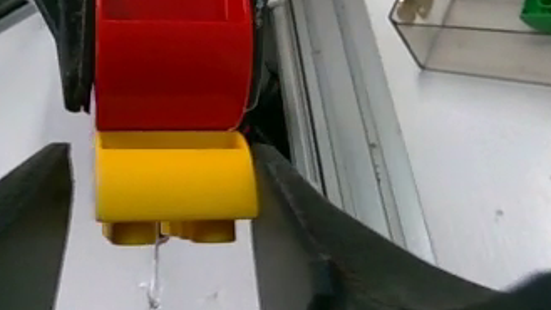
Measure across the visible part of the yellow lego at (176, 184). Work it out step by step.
True span ≈ 2.1 cm
Edges: (176, 133), (176, 235)
Apparent span = 235 - 133 = 102 px
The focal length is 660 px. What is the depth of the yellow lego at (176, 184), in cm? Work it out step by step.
Depth = focal length * true span / apparent span = 660 * 2.1 / 102 = 13.6 cm
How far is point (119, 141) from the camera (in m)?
0.14
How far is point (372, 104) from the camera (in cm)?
51.5
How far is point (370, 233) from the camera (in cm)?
9.4
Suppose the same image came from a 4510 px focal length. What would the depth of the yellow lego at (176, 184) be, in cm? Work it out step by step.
Depth = focal length * true span / apparent span = 4510 * 2.1 / 102 = 92.9 cm
